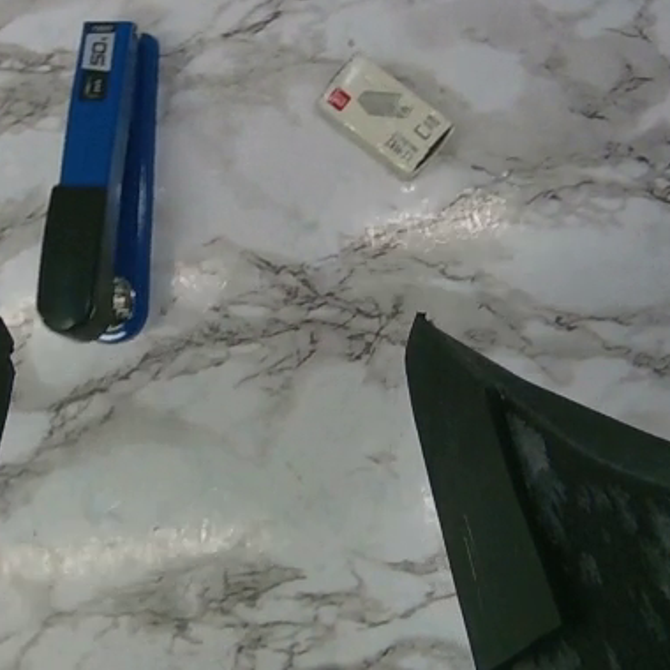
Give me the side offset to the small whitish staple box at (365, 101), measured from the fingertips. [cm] Approximately 6.6 centimeters right.
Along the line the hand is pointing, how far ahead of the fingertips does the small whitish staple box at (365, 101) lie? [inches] 6.7 inches ahead.
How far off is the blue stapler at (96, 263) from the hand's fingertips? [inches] 5.9 inches in a straight line.
